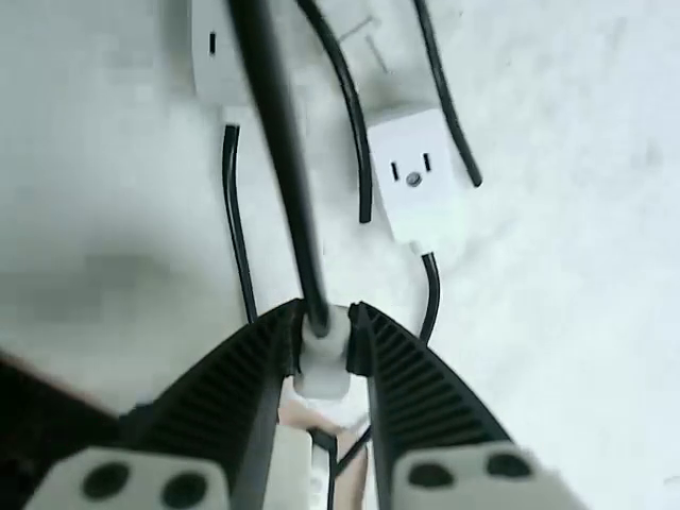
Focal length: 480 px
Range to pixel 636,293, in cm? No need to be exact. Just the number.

21

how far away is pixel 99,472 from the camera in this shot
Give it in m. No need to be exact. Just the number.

0.07

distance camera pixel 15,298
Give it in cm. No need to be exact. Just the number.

21

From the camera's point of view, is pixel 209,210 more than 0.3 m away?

no

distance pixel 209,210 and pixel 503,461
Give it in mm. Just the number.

156

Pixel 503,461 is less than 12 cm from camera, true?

yes

